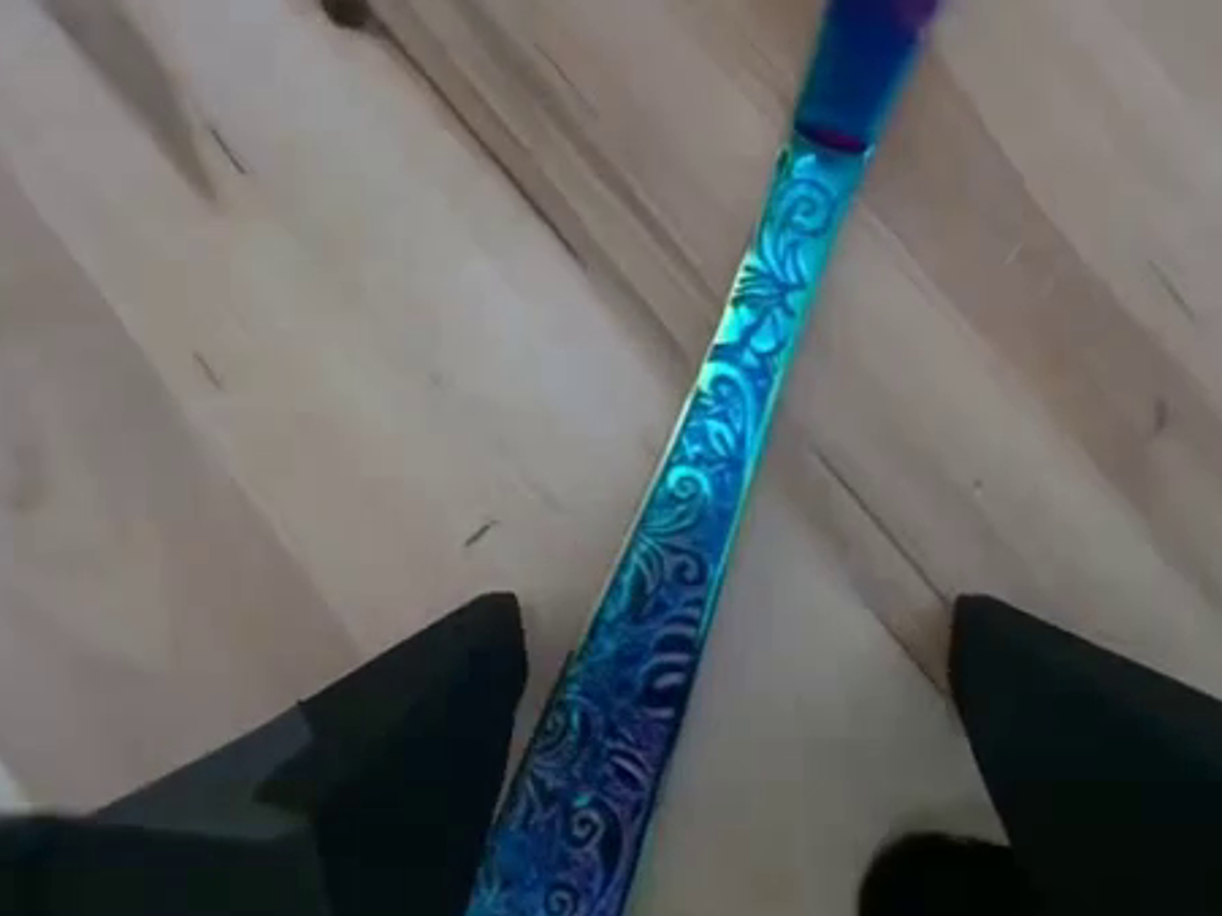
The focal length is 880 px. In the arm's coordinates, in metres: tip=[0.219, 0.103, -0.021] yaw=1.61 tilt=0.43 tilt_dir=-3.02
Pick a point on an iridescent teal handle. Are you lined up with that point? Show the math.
Iridescent teal handle: pixel (665, 567)
Going straight down, the gripper lands at: (746, 632)
Error right in the picture ≈ -0.010 m
Error up in the picture ≈ 0.008 m
Picture right, in the arm's axes = (cos(yaw), sin(yaw)) = (cos(1.61), sin(1.61)) = (-0.039, 0.999)
Picture up, in the arm's axes = (-sin(yaw), cos(yaw)) = (-0.999, -0.039)
Move = error right · picture right + error up · picture up = -0.010 · (-0.039, 0.999) + 0.008 · (-0.999, -0.039) = (-0.008, -0.010) m
Target = tip + move = (0.219, 0.103) + (-0.008, -0.010) = (0.211, 0.093) m
Length of the move = √((-0.008)² + (-0.010)²) = 0.013 m
Lined up (within 0.02 m)? 0.013 < 0.02, so yes
